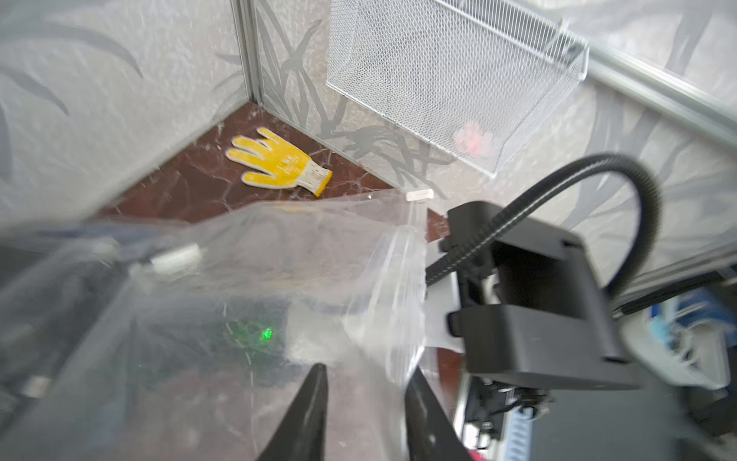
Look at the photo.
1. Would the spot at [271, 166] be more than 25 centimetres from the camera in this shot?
Yes
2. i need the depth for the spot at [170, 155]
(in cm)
54.6
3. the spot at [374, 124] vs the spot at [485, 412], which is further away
spot at [374, 124]
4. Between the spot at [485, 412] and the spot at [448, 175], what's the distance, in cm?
44.9
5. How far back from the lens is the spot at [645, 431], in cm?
48.9
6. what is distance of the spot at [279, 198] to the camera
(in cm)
55.6
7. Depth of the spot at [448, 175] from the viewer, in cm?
61.9
